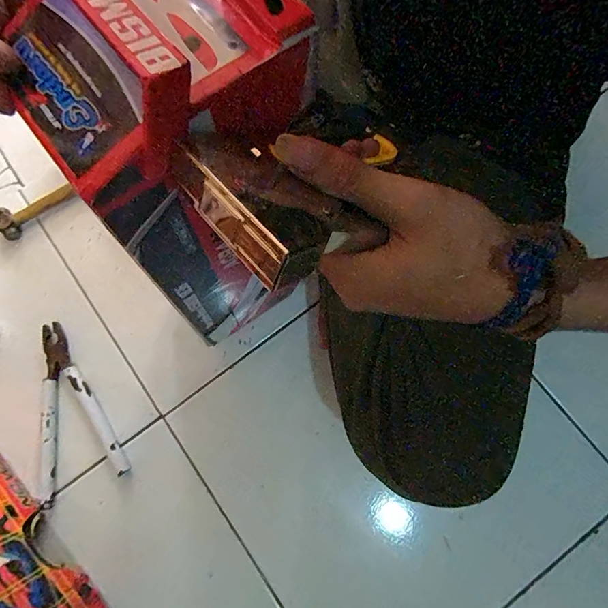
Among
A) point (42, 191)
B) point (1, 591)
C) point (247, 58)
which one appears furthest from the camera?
point (42, 191)

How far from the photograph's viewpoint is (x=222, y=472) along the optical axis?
18.87 inches

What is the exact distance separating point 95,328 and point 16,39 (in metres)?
0.391

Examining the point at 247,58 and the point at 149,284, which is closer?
the point at 247,58

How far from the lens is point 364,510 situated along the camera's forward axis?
46.7 cm

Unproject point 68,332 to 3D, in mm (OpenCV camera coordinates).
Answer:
(-309, 38, 519)

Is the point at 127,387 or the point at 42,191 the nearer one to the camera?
the point at 127,387

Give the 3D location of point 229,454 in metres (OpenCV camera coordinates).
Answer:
(-0.091, 0.184, 0.484)

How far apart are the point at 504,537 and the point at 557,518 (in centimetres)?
6.7

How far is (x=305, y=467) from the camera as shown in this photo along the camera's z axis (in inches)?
19.04

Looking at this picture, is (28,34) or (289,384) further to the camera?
(289,384)

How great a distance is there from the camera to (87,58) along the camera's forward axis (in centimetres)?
18.6

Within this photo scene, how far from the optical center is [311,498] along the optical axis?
0.478 m

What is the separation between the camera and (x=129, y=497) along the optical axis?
46.6cm

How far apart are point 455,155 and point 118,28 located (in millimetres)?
435

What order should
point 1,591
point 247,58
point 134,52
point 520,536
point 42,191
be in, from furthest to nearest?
point 42,191 > point 520,536 > point 1,591 > point 247,58 > point 134,52

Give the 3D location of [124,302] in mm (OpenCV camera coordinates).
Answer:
(-243, -1, 535)

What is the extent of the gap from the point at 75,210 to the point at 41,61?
426 millimetres

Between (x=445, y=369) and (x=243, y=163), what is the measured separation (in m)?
0.216

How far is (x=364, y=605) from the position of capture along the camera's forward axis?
0.445 meters

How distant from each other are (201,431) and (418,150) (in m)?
0.452

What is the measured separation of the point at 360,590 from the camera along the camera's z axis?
0.450 meters

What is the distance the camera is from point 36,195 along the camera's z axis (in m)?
0.569
